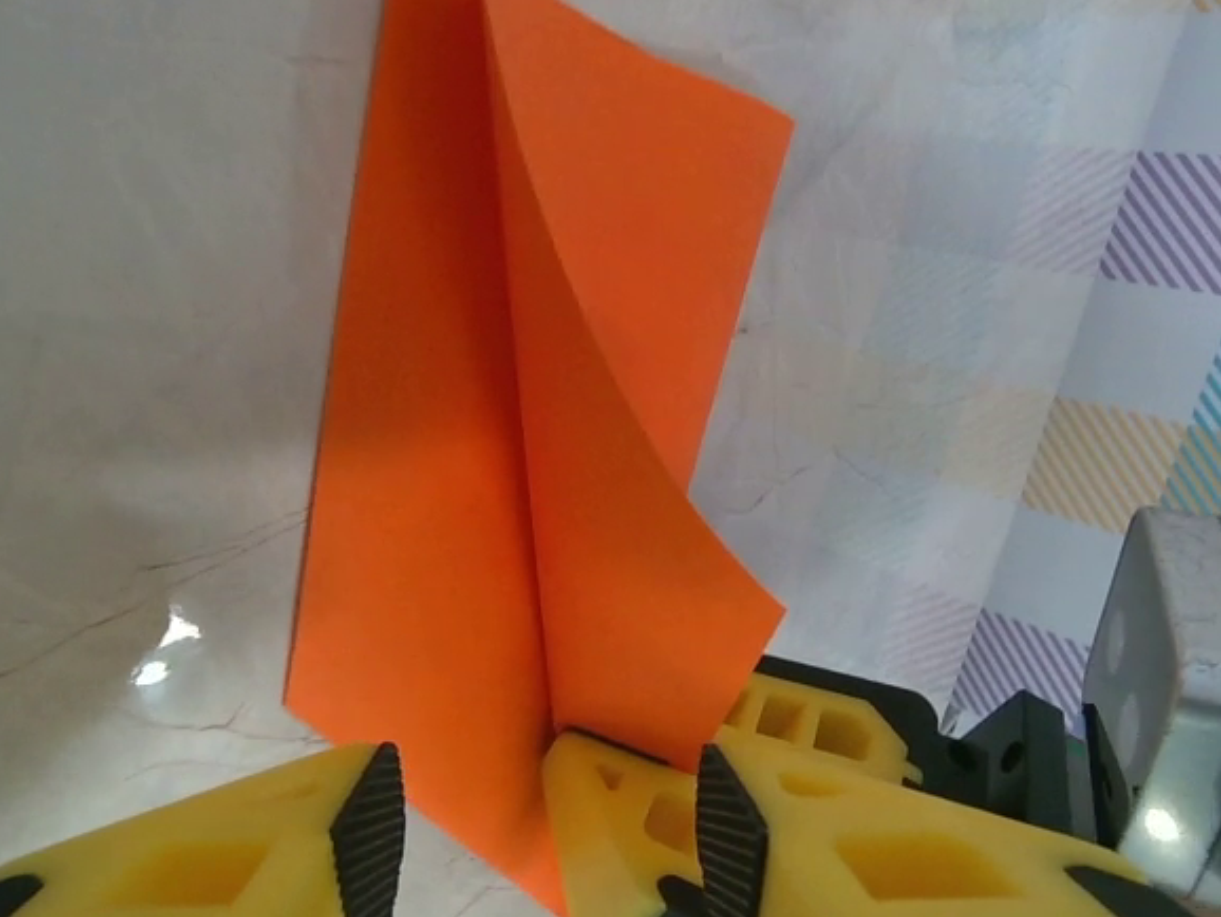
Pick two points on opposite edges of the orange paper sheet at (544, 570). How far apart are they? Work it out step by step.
Real size ≈ 15.4 cm
Edges: (504, 872), (616, 36)
Size in the image = √((616 − 504)² + (872 − 36)²) = 843 px
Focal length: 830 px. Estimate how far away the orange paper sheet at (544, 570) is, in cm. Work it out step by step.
Depth = focal length × real size / size in the image = 830 × 15.4 / 843 = 15.2 cm
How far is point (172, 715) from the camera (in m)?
0.099
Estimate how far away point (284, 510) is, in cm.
10.2
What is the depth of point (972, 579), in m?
0.519
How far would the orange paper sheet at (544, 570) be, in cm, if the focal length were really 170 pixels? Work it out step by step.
Depth = focal length × real size / size in the image = 170 × 15.4 / 843 = 3.1 cm
